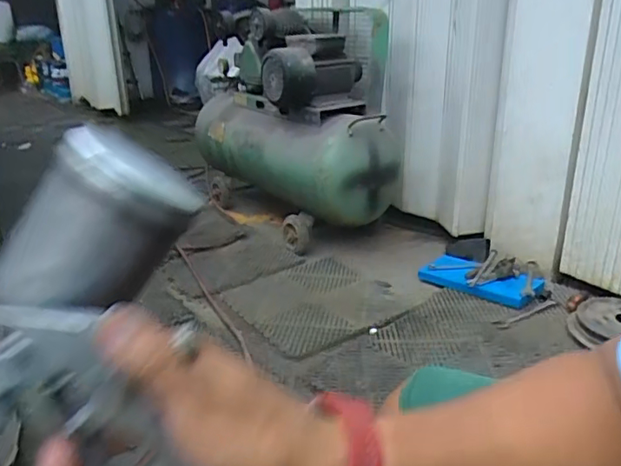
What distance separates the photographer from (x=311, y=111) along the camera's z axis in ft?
5.285

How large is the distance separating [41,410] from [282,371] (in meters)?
0.958

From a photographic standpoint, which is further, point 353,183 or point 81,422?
point 353,183

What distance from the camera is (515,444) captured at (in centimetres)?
30.8

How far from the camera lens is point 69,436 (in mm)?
265

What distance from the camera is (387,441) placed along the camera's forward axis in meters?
0.290

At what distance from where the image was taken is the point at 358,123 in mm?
1502

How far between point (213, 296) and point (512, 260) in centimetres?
85.0

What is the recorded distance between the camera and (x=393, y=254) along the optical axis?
177.0 cm

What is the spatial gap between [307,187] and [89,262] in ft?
4.414

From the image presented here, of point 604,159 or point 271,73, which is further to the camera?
point 271,73

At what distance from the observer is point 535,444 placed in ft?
1.016

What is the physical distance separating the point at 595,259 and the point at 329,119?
804mm

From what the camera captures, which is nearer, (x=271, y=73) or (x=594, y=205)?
(x=594, y=205)

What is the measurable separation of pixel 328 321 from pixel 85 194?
112.9 centimetres

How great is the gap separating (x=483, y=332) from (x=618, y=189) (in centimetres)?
47.1

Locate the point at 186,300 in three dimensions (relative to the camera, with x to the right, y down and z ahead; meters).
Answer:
(-0.343, 0.186, 1.475)

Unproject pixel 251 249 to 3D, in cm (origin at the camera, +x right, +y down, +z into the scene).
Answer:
(-19.3, 5.5, 174.6)

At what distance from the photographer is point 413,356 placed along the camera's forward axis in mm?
1203

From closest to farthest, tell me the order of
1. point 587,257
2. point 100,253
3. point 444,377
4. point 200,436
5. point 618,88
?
point 200,436 < point 100,253 < point 444,377 < point 618,88 < point 587,257

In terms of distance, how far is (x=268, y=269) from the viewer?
5.447 ft

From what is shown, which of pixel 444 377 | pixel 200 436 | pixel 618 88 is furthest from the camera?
pixel 618 88

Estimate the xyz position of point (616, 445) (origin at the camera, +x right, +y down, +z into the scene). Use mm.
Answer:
(182, 126, 318)
